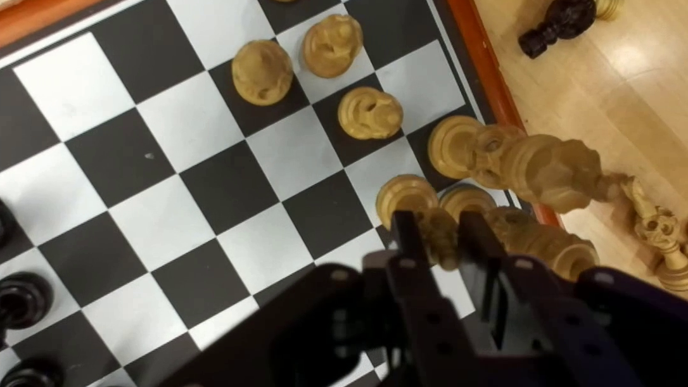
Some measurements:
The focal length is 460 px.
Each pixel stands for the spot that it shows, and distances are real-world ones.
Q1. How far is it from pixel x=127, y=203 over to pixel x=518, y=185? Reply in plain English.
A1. distance from pixel x=127, y=203 to pixel x=518, y=185 is roughly 7.6 inches

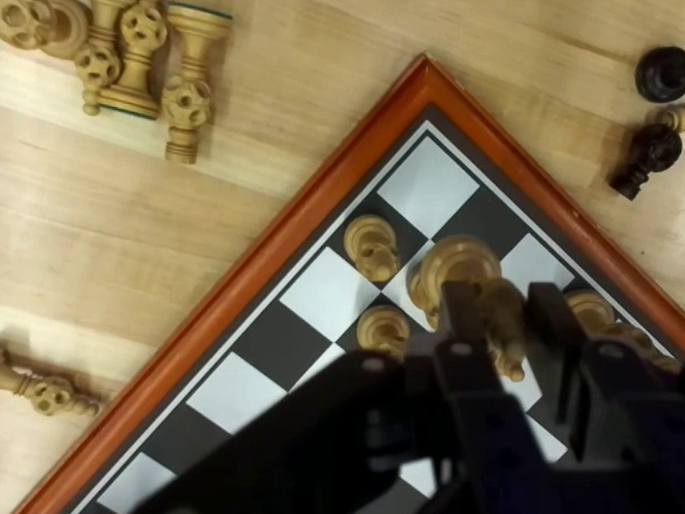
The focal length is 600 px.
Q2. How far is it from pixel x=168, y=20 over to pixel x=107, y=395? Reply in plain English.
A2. distance from pixel x=168, y=20 to pixel x=107, y=395 is roughly 8.3 inches

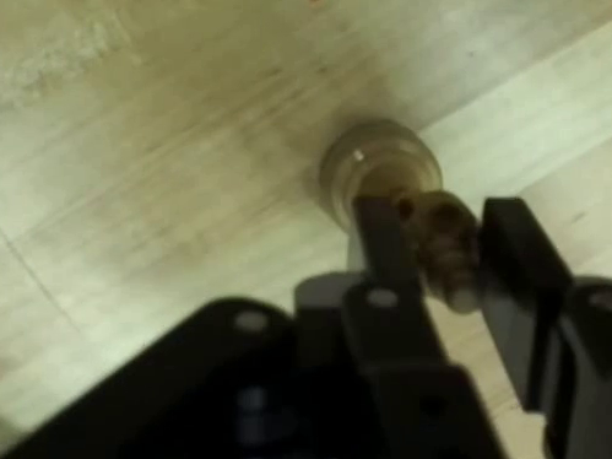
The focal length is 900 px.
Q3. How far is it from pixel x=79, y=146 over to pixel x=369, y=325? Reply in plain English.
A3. distance from pixel x=79, y=146 to pixel x=369, y=325 is roughly 4.1 inches

